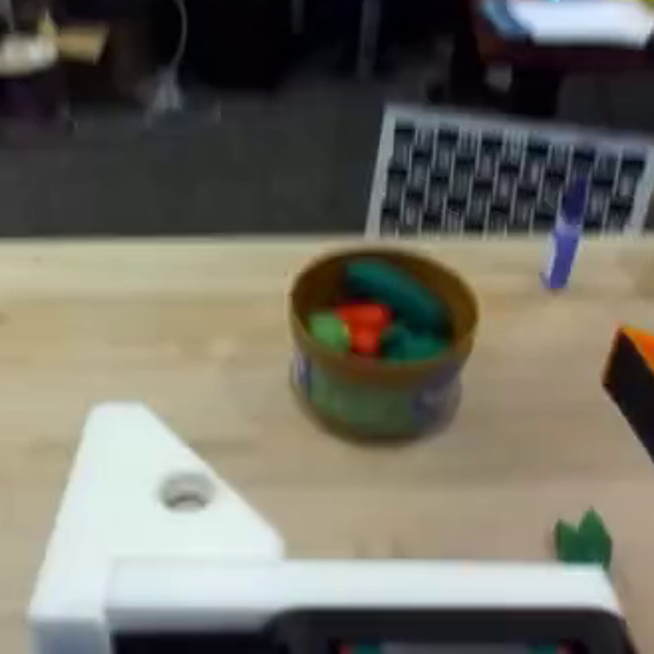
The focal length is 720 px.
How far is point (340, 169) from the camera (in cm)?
281.6
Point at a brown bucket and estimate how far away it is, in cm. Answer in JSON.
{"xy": [378, 398], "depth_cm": 50.6}
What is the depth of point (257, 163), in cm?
284.7
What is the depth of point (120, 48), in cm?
315.5
